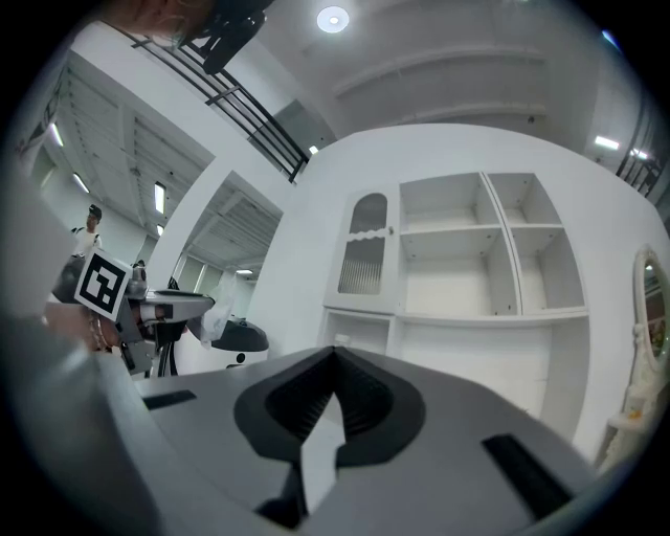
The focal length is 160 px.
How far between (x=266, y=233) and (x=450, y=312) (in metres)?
3.052

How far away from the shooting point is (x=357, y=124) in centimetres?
343.8

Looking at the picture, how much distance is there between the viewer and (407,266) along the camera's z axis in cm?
73.9

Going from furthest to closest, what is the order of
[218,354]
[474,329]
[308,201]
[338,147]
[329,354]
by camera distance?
[338,147], [308,201], [218,354], [474,329], [329,354]

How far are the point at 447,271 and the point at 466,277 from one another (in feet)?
0.301

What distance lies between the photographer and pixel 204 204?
42.54 inches

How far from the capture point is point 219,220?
2.569 m

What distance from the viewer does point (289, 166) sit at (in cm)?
212.4

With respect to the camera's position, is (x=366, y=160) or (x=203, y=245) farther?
(x=203, y=245)

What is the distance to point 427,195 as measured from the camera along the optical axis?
716 mm

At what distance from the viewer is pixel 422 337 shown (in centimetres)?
61.0

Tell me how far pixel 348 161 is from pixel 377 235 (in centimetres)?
140.9

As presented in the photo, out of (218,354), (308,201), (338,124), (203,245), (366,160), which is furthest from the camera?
(203,245)

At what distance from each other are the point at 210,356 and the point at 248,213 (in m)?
2.340

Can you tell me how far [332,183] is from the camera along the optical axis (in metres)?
1.510

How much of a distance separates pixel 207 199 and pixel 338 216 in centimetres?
118.5

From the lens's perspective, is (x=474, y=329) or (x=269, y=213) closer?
(x=474, y=329)

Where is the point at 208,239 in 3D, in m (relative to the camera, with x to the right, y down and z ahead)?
(-3.371, -0.792, 3.431)

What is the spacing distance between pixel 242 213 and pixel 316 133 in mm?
3719

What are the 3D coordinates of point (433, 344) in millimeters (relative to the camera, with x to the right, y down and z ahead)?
(412, 323, 573)

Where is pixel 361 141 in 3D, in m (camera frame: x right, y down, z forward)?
(0.307, -1.606, 1.655)

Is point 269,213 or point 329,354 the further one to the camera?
point 269,213

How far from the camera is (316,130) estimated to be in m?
3.808
